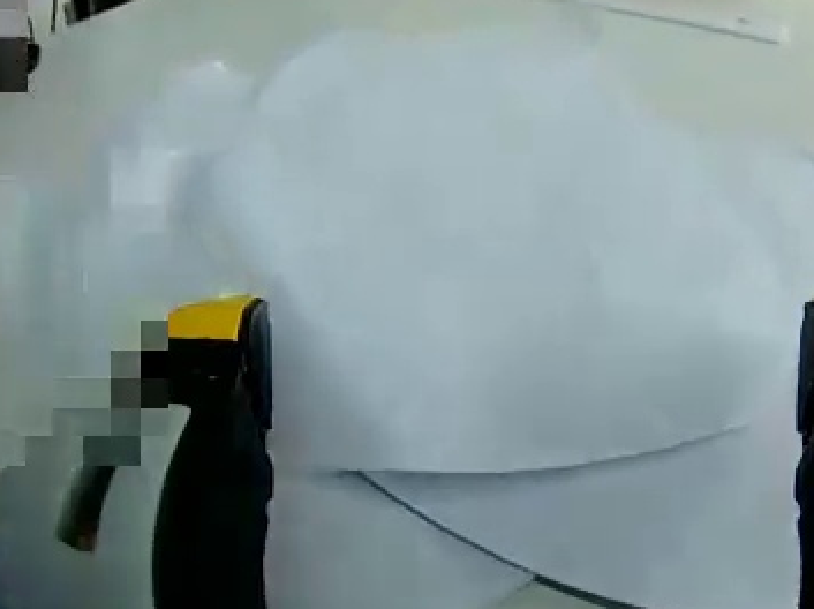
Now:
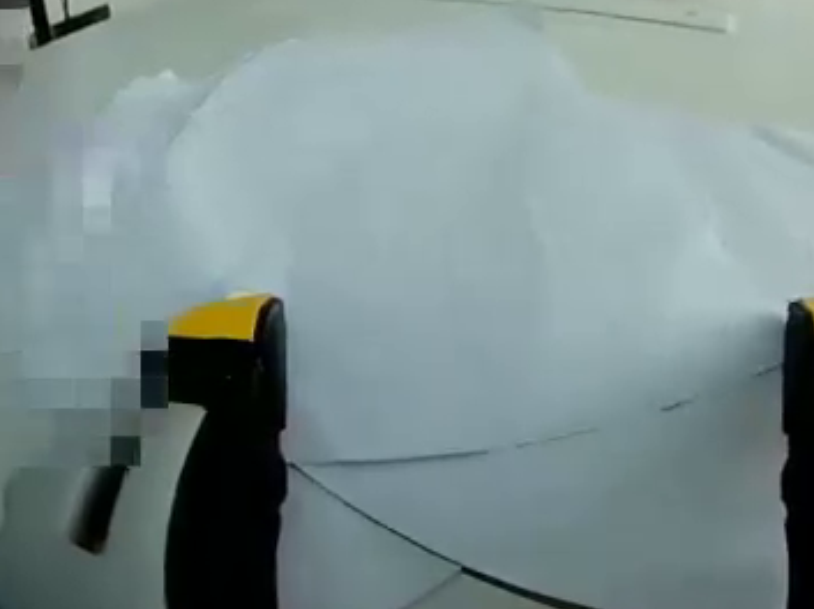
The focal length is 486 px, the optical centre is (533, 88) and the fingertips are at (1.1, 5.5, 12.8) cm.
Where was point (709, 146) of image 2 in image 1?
[759, 167]
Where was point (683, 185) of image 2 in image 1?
[733, 208]
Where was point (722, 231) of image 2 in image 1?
[766, 257]
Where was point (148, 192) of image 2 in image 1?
[197, 194]
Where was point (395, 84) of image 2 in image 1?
[453, 87]
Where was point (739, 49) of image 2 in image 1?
[785, 60]
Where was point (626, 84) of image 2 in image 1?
[681, 97]
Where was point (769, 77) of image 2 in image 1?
out of view
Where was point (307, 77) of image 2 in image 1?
[362, 75]
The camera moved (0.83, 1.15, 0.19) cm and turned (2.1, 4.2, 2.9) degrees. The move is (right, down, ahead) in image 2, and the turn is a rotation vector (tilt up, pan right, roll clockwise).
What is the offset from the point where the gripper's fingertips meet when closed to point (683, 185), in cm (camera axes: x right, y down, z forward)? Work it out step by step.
Same point in image 1: (733, 208)
Lens distortion: too large to triangulate
Estimated depth ≈ 16.8 cm
Right of the camera ≈ 5.5 cm
Down from the camera ≈ 3.5 cm
From the fingertips = (right, down, depth) - fingertips = (5.5, 3.5, 16.8) - (1.1, 5.5, 12.8) = (4.4, -2.0, 4.0) cm
Would the fingertips close on that exact spot? no
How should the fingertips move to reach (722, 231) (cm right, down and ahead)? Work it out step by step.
Same point in image 1: (766, 257)
Lens distortion: too large to triangulate
Estimated depth ≈ 14.4 cm
Right of the camera ≈ 6.1 cm
Down from the camera ≈ 4.6 cm
From the fingertips = (right, down, depth) - fingertips = (6.1, 4.6, 14.4) - (1.1, 5.5, 12.8) = (5.0, -0.9, 1.6) cm
Would the fingertips close on that exact spot? no
